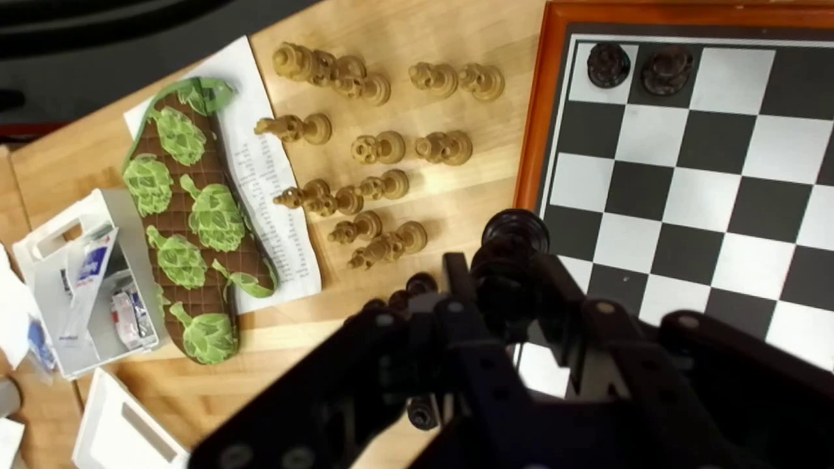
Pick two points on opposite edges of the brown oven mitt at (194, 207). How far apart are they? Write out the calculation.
Physical size ≈ 30.2 cm
Edge pixels: (167, 87), (229, 357)
Size in pixels = √((229 - 167)² + (357 - 87)²) = 277 px
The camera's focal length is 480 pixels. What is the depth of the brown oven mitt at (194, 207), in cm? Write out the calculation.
Depth = focal length × physical size / size in pixels = 480 × 30.2 / 277 = 52.3 cm
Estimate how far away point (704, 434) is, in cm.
7.5
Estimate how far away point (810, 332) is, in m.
0.320
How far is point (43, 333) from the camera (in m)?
0.735
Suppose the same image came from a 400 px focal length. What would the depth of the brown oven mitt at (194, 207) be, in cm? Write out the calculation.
Depth = focal length × physical size / size in pixels = 400 × 30.2 / 277 = 43.6 cm
